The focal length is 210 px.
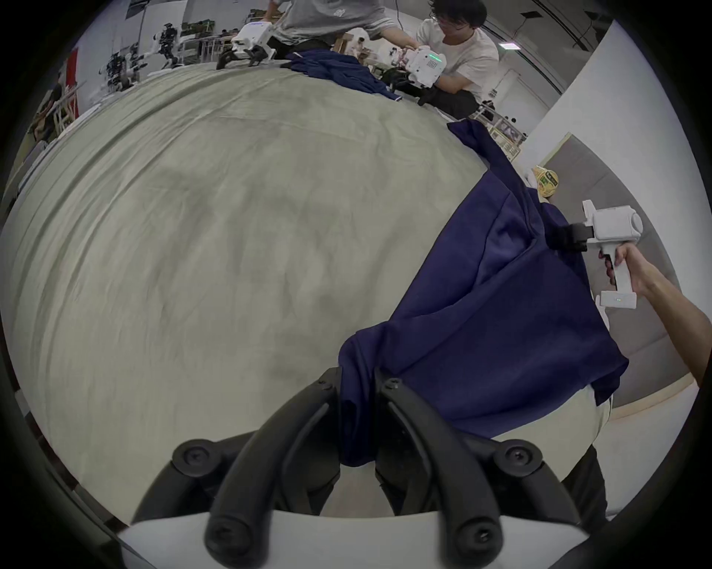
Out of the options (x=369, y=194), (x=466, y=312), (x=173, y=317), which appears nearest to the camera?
(x=173, y=317)

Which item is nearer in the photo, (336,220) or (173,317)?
(173,317)

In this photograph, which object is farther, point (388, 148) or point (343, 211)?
point (388, 148)

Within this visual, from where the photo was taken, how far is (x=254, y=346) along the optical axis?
0.092 m

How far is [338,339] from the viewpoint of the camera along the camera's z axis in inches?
4.22

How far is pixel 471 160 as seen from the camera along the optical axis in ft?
1.124

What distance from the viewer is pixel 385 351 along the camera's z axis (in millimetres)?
103

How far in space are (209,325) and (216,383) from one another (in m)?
0.029

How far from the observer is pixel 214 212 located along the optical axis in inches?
4.48

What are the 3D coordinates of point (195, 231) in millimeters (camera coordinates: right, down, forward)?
(-100, -34, 105)

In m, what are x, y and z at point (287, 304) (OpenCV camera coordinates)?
(-0.036, 0.010, 0.106)

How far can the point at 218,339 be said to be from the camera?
87 mm

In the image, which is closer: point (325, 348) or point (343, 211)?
point (325, 348)

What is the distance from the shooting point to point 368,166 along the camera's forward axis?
18.6cm

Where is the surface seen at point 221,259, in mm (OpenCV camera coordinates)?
(-77, -15, 104)

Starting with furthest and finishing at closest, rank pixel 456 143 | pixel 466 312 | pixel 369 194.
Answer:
pixel 456 143 > pixel 369 194 > pixel 466 312

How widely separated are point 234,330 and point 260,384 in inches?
1.15

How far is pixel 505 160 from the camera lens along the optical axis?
358 mm

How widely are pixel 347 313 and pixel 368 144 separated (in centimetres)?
20.5

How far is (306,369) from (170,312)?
0.261 ft

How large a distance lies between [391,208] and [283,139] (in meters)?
0.131

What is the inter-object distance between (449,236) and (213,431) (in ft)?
0.711

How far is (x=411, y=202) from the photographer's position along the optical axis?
18.0 centimetres
